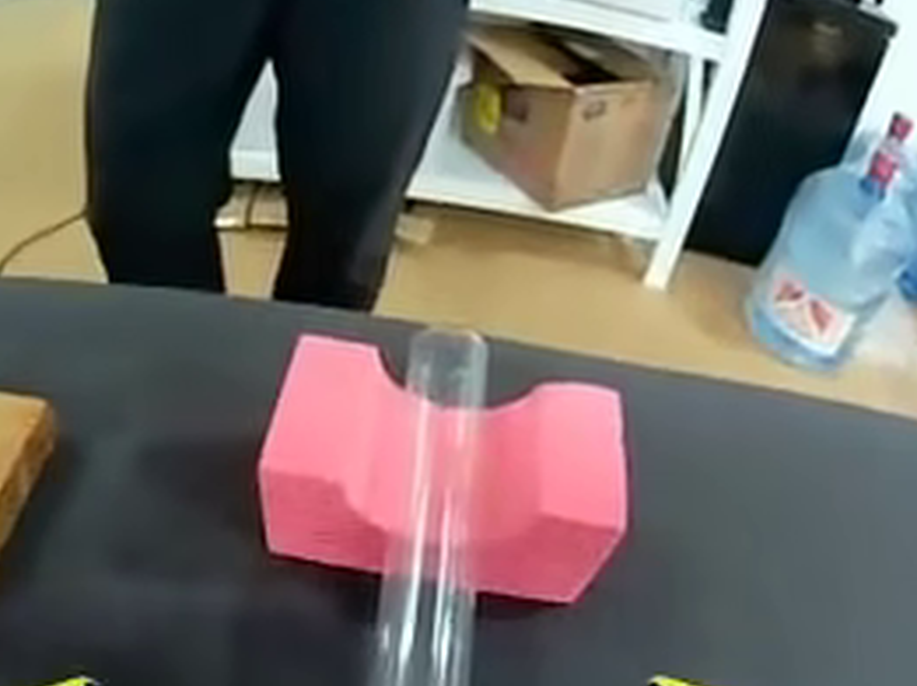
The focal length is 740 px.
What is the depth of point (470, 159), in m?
1.437
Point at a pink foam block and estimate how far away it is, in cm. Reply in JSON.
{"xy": [344, 474], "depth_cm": 16.0}
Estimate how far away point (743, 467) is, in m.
0.219
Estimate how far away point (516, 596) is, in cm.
18.2
